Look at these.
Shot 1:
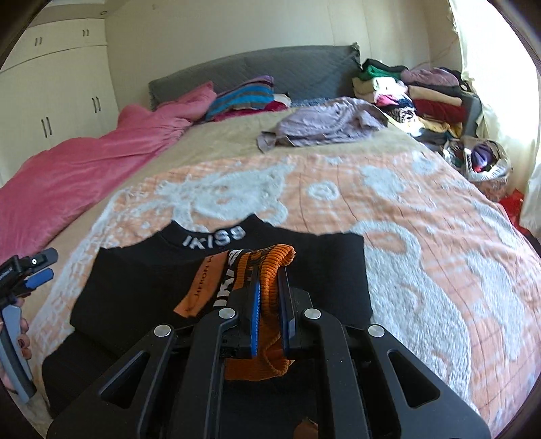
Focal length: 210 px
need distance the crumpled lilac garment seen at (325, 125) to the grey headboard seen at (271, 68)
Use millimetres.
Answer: I'd say 1372 mm.
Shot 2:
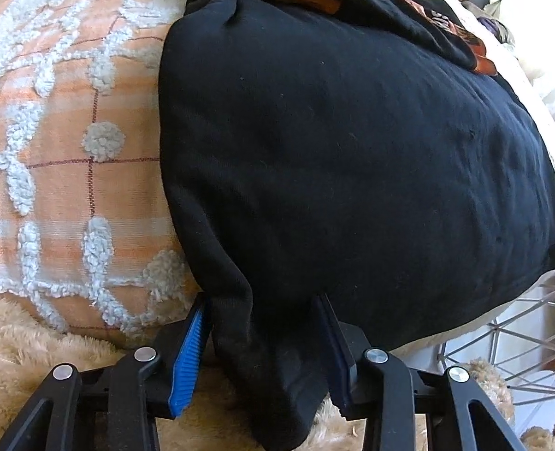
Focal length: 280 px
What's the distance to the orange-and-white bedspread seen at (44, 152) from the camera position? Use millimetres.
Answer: I'd say 90 mm.
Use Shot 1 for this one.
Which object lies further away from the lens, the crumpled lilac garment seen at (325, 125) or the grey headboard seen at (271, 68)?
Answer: The grey headboard is deeper.
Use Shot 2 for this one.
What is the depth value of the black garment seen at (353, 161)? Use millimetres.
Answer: Roughly 117 mm from the viewpoint.
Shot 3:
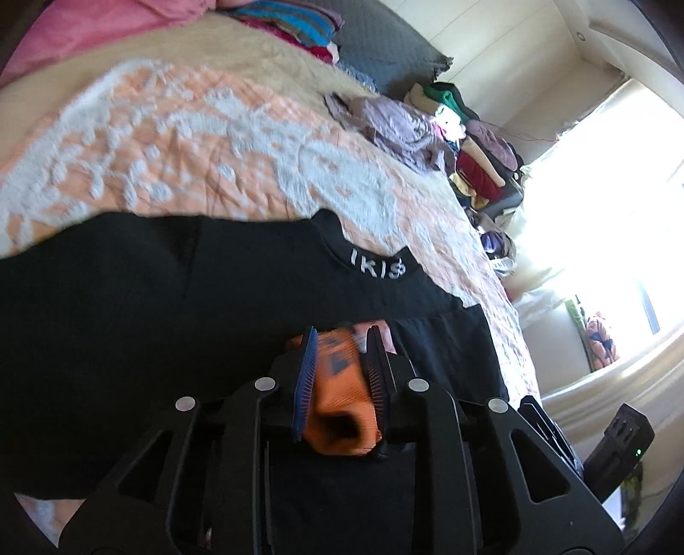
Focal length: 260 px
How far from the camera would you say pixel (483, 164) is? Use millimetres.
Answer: It's 1520 mm away.
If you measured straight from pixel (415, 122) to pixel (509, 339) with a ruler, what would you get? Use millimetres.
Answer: Best guess: 711 mm.
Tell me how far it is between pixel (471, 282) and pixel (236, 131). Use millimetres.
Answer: About 486 mm.
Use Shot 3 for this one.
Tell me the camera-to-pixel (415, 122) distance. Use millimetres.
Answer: Pixel (415, 122) sits about 751 mm away.
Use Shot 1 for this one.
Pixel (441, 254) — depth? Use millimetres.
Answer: Estimated at 205 mm.
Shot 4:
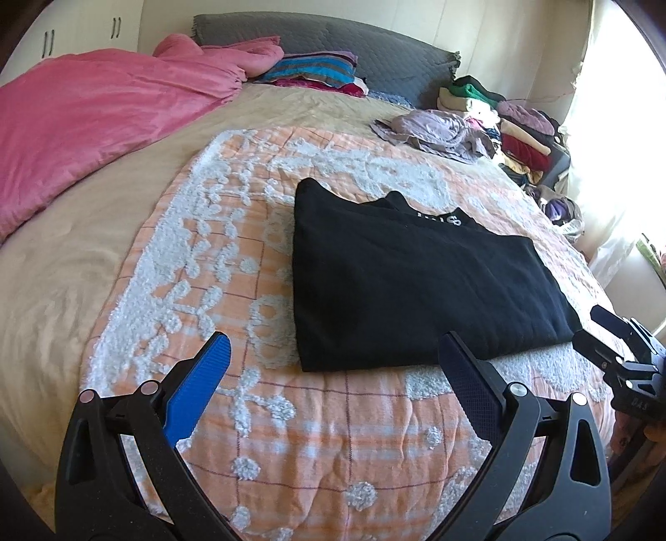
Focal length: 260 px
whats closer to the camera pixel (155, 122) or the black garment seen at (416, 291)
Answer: The black garment seen at (416, 291) is closest.
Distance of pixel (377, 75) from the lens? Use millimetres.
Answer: 1528 mm or so.
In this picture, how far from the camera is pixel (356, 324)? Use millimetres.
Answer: 185 mm from the camera.
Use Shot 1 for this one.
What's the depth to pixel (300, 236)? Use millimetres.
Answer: 270 mm.
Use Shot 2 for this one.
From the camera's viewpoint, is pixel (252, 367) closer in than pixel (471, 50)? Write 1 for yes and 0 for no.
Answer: 1
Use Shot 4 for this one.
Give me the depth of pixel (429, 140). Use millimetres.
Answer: Approximately 725 mm.
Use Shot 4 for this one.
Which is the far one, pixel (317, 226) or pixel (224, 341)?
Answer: pixel (317, 226)
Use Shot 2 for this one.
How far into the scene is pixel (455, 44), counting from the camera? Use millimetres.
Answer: The depth is 209 mm.
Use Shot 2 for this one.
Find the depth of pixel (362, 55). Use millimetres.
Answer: I'd say 138 mm.
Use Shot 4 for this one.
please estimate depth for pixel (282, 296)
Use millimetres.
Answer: It's 229 mm away.
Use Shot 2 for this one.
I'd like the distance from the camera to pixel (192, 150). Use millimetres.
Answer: Roughly 93 mm from the viewpoint.
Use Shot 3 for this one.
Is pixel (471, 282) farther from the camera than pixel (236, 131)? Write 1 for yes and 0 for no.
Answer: 1
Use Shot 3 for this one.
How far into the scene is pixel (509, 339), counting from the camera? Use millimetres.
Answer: About 492 mm from the camera.
